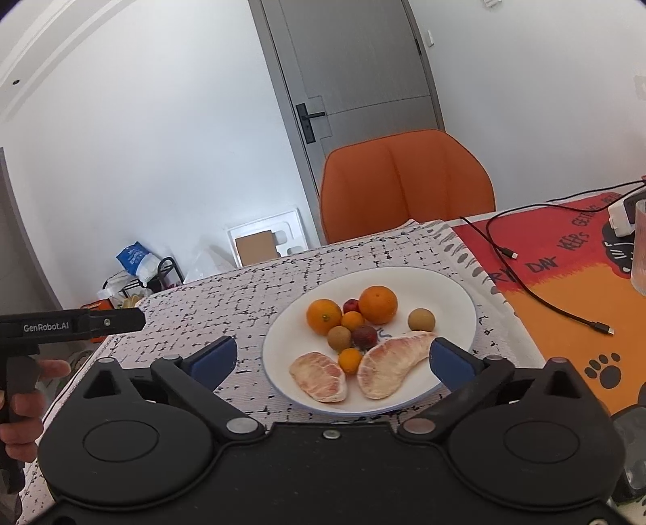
Of point 228,159 and point 491,65, the one farther from the camera is point 228,159.
Seen from the camera, of point 227,349 and point 218,191 the further one is point 218,191.
From where the picture was taken, point 147,182 is about 5.4 ft away.
Point 147,182 and point 228,159 sit about 2.0 ft from each other.
From the viewpoint of this photo, point 95,259 is 6.0 ft away.
